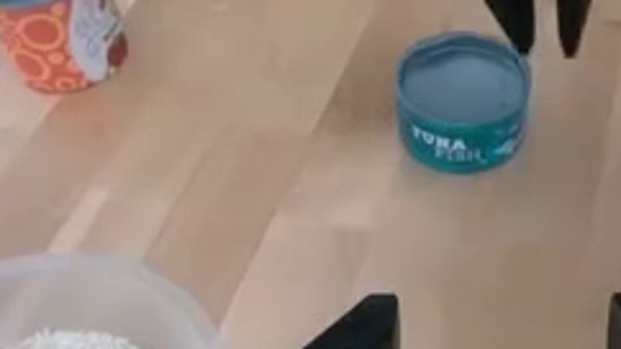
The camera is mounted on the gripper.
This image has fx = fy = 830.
the short teal can @ (x=463, y=73) grasp width:
5.8 cm
